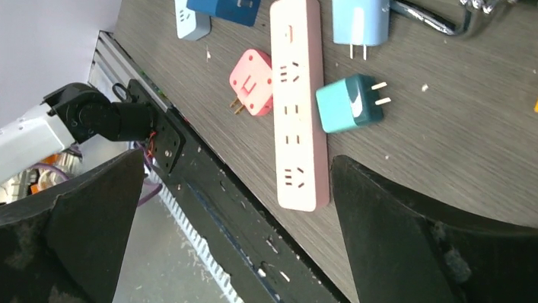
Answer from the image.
Operator: Someone behind the camera has a finger on the pink plug at column 251, row 76. Should I tell them to slide it right or left to reach the blue charger at column 349, row 101?
Robot: right
Operator: From the camera's view, which way, left or right, would the gripper need to slide to meet the pink power strip at column 296, row 21?
Robot: right
Operator: If the gripper must move toward the blue charger at column 349, row 101, should it shift right or left in the camera image?
Robot: right
